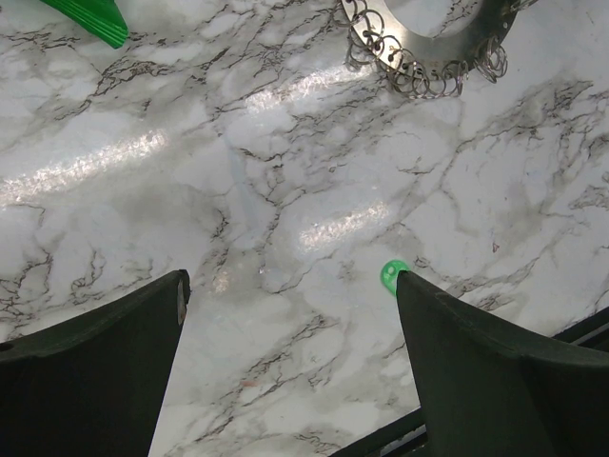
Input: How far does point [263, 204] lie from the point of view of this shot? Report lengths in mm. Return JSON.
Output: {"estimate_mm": 245}
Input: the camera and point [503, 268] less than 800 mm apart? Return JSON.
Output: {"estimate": true}
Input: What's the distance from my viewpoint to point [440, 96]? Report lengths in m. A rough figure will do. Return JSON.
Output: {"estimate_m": 0.26}
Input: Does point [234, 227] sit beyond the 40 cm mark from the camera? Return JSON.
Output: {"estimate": false}
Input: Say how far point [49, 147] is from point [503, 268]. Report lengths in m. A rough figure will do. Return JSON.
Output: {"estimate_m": 0.33}
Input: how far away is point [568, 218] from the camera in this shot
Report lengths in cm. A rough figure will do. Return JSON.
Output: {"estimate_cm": 32}
